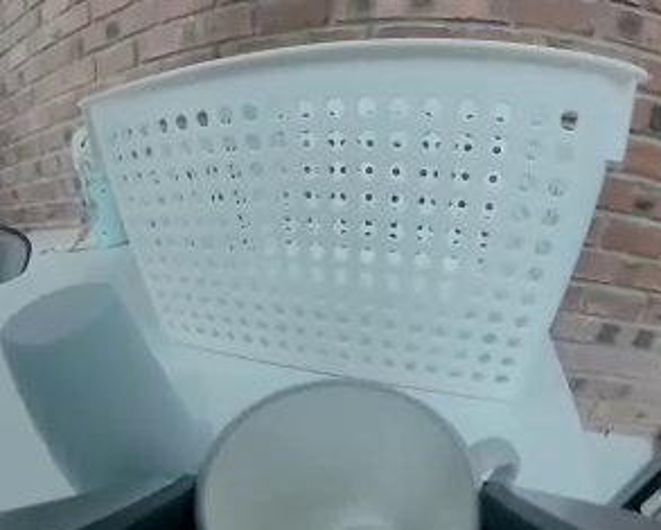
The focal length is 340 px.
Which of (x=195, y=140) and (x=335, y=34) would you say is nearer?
(x=195, y=140)

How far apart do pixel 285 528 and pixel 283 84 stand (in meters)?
0.185

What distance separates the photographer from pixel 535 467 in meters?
0.165

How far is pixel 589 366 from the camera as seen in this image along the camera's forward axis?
517 mm

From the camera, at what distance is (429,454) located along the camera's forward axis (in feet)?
0.239

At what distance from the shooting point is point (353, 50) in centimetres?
15.0

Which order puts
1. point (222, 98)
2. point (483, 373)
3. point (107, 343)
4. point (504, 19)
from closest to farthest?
point (107, 343)
point (222, 98)
point (483, 373)
point (504, 19)

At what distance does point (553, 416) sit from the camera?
201 millimetres

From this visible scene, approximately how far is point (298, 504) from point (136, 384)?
97 millimetres

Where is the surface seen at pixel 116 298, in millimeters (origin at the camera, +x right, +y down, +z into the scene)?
(-90, 12, 130)

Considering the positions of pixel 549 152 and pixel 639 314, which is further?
pixel 639 314

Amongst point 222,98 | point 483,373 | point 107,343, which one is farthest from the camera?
point 483,373

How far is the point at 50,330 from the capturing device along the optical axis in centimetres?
11.0

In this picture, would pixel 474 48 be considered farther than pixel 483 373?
No

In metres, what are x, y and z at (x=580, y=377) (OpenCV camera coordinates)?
(0.478, 0.200, 0.531)

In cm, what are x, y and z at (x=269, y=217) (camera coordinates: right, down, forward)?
(-3.7, -2.9, 20.6)

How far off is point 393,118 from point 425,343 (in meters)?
0.136

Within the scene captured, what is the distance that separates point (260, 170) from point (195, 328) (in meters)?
0.156

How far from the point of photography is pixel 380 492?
6.8 centimetres

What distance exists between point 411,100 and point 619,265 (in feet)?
1.666

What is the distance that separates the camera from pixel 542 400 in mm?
215

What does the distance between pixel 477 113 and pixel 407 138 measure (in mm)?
35

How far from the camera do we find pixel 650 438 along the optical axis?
0.519 meters
